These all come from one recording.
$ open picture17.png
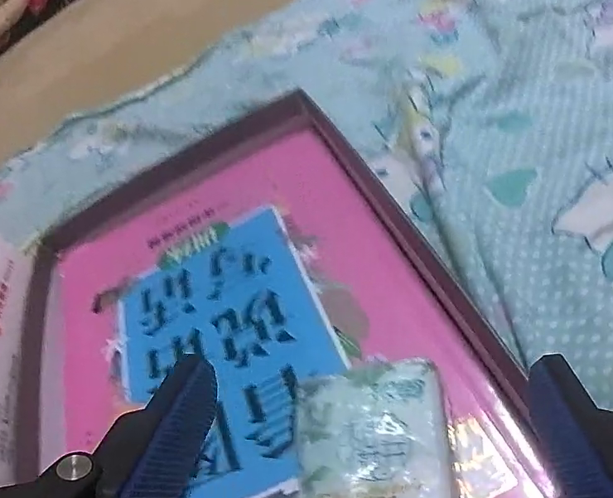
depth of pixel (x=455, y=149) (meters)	0.271
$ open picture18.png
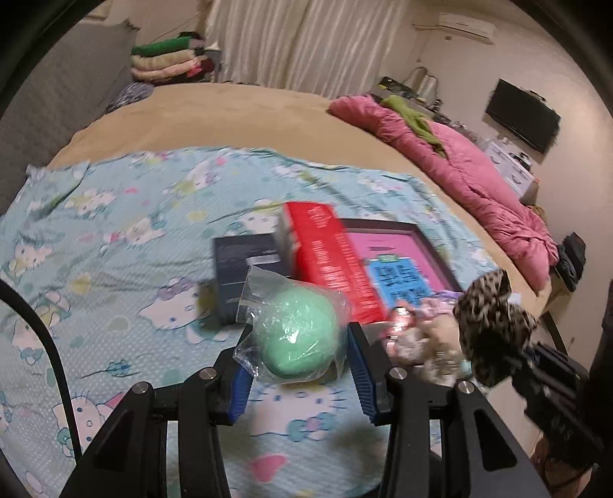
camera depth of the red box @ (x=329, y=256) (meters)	0.238
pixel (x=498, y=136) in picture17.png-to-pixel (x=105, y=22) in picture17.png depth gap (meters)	0.708
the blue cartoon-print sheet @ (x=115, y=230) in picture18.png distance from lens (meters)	0.277
